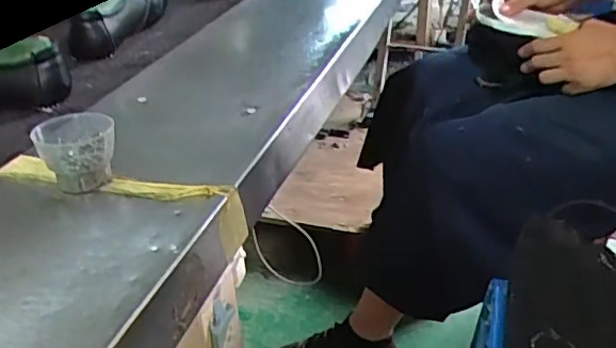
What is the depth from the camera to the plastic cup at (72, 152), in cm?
50.5
